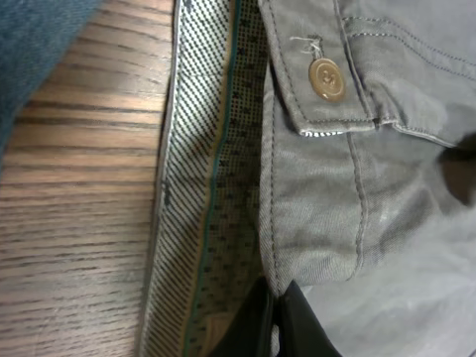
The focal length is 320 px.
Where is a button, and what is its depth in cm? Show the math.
Location: (326, 77)
Edge pixels: (318, 58), (334, 101)
Size in pixels = √((334 − 318)² + (101 − 58)²) = 46 px
True size ≈ 2.0 cm
Depth = focal length × true size ÷ size in pixels = 320 × 2.0 ÷ 46 = 13.9 cm
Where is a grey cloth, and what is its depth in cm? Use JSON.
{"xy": [427, 212], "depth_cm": 19.1}
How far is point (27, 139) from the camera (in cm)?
10.5
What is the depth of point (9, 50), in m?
0.094
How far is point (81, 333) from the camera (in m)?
0.133
